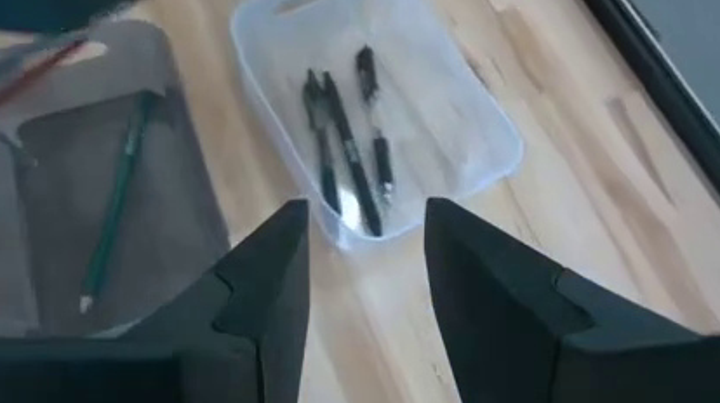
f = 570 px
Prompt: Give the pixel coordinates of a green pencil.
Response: (117, 202)

